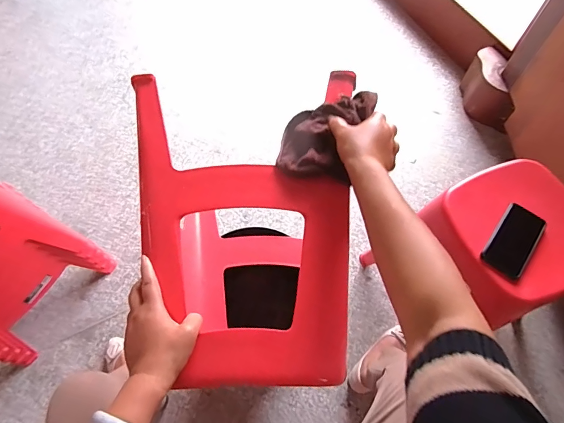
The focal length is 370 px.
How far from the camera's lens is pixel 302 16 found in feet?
5.98

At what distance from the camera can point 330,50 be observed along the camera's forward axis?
1.73 metres

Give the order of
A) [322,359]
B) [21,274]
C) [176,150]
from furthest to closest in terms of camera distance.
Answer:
[176,150] → [21,274] → [322,359]

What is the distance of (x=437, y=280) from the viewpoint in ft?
1.13

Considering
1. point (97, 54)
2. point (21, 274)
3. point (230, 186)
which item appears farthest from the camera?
point (97, 54)

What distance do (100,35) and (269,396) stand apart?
166.2cm

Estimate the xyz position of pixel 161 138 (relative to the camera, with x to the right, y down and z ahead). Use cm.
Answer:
(-18.4, -11.1, 55.6)

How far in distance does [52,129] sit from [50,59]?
0.40 metres

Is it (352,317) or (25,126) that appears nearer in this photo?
(352,317)

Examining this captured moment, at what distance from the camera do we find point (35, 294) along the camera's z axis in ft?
3.11

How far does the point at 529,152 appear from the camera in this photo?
1.27 metres

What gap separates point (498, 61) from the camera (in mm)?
1358

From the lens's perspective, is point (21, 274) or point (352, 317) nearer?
point (21, 274)

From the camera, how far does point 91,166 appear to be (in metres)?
1.35

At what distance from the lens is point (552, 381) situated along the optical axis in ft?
3.37

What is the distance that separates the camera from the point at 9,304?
889mm

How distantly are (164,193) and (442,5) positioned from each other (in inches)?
71.45

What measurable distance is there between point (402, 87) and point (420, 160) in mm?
398

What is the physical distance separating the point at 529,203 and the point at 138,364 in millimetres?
789

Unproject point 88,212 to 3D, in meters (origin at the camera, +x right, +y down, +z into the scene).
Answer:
(-0.674, 0.005, 1.274)

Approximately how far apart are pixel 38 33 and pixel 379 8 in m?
1.60

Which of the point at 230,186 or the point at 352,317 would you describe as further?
the point at 352,317

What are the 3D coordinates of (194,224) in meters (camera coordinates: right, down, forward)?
(-0.200, 0.029, 0.840)
